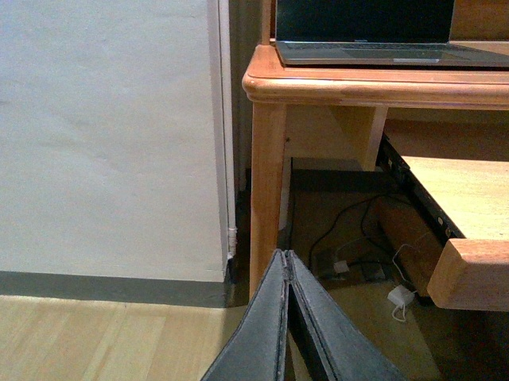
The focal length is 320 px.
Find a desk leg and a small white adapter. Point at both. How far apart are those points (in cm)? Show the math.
Desk leg: pixel (269, 117), depth ≈ 34.8 cm
Small white adapter: pixel (402, 297), depth ≈ 98.8 cm
Gap in the image plane ≈ 60.4 cm
Depth gap = 98.8 - 34.8 = 64.0 cm
Straight-line distance = √(gap in the image plane² + depth gap²) = √(60.4² + 64.0²) = 88.0 cm
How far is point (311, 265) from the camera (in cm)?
114.5
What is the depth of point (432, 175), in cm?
31.3
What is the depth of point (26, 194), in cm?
77.9
